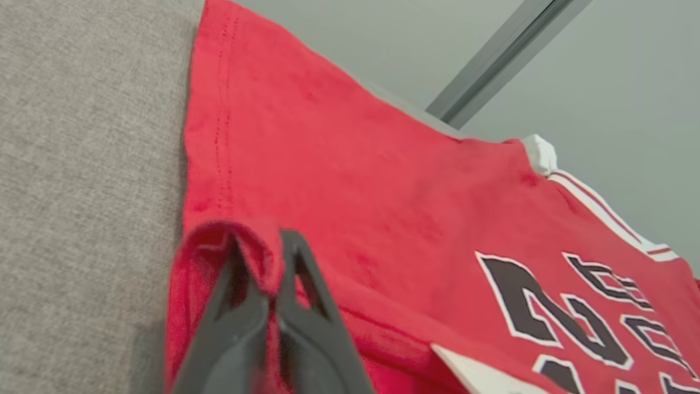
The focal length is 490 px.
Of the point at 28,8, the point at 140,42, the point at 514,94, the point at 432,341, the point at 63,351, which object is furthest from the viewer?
the point at 514,94

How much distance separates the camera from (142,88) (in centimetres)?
17.4

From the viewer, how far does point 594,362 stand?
0.222 metres

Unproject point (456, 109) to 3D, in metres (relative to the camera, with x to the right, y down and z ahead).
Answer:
(0.145, -0.121, 0.712)

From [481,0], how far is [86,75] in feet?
1.781

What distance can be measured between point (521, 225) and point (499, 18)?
0.430 metres

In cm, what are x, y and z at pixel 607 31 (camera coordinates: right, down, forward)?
(31.5, -20.3, 65.3)

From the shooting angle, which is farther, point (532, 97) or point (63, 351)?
point (532, 97)

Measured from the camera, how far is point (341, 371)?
0.070 metres

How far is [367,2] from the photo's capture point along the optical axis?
597 millimetres

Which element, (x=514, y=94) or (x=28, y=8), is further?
(x=514, y=94)

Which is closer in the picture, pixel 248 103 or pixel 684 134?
pixel 248 103

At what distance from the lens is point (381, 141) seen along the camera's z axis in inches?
9.87

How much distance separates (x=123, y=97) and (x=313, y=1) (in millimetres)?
470

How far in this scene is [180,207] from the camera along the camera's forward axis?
0.478ft

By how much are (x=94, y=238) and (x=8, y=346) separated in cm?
3.5

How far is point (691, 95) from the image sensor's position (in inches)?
28.16

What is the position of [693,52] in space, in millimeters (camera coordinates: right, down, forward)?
(430, -181, 674)

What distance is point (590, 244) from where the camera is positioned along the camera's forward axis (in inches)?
12.42

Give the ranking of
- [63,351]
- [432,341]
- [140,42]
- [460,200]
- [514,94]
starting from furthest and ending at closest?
[514,94], [460,200], [140,42], [432,341], [63,351]

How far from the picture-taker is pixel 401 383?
0.470 feet

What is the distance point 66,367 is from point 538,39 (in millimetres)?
673

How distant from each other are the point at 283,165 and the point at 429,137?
0.409 ft
